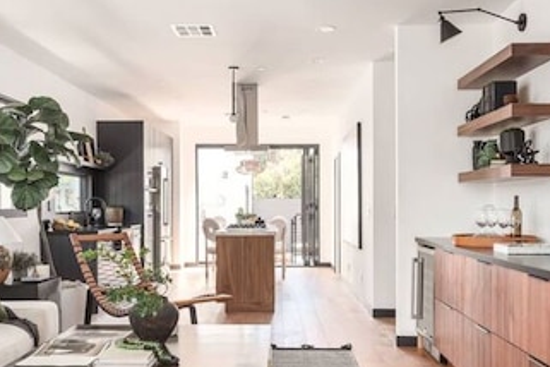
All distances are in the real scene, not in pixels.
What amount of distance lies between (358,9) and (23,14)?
2.56 meters

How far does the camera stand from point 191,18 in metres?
5.31

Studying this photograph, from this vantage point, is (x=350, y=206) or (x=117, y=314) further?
(x=350, y=206)

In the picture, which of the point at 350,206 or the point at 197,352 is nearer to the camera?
the point at 197,352

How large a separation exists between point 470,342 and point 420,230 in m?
1.65

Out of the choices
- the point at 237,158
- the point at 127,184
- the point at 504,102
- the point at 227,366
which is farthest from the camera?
the point at 237,158

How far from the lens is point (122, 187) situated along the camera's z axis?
9.06 metres

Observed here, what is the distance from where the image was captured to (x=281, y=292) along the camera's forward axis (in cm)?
895

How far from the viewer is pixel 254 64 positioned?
7085 mm

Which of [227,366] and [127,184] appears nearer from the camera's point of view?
[227,366]

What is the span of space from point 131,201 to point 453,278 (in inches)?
220

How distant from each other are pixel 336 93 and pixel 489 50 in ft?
11.5

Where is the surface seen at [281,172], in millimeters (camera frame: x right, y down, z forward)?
(126, -202, 12784)

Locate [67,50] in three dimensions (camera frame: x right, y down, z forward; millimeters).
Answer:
(-1972, -1256, 6425)

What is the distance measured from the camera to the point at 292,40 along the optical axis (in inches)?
239

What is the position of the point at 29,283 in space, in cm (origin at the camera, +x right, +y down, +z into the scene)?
(-187, 77, 504)

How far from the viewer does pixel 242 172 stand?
12509mm

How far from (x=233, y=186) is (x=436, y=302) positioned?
8.15m

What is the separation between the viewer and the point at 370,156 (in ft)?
23.8

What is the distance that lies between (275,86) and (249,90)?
14.3 inches

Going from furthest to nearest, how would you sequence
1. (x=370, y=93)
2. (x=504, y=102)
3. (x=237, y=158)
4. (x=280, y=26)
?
(x=237, y=158), (x=370, y=93), (x=280, y=26), (x=504, y=102)

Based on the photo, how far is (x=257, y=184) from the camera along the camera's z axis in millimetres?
12736

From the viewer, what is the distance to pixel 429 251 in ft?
16.5
